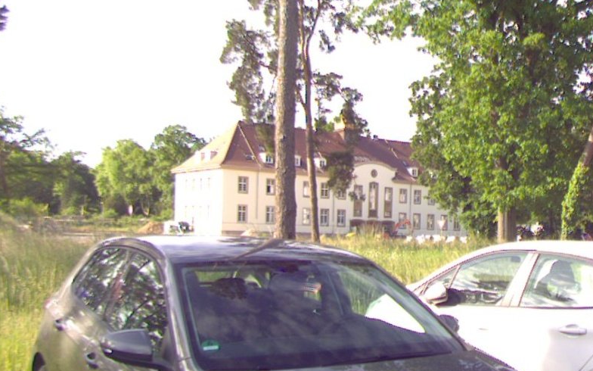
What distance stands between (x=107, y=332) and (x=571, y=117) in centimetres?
3979

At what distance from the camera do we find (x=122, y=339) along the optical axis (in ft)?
10.8

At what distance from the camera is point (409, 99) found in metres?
71.8

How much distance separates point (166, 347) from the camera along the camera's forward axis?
406cm

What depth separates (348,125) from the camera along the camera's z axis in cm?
5309

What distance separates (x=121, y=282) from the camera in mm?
4084

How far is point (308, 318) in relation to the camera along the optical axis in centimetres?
458

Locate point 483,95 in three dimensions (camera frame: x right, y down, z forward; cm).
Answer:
(1045, -489, 4104)

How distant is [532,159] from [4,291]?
40.0 metres

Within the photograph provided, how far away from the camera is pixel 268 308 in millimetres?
5426

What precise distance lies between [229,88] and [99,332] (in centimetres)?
4843

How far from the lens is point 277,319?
14.9 feet

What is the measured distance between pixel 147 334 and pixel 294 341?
4.87ft

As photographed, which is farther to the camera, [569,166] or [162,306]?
[569,166]

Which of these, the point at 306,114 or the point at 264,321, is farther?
the point at 306,114

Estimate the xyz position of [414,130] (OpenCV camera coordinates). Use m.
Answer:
(11.29, -5.02, 70.93)

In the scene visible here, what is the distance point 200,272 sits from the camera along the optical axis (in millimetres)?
4029

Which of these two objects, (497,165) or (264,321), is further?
(497,165)

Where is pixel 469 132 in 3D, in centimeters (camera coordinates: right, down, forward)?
(959, -287, 4082)

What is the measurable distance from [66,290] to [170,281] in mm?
1676

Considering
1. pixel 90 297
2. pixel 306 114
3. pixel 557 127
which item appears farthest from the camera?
pixel 306 114

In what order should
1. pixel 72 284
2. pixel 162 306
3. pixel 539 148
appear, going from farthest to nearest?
pixel 539 148, pixel 72 284, pixel 162 306

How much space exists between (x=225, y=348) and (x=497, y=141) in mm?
35768
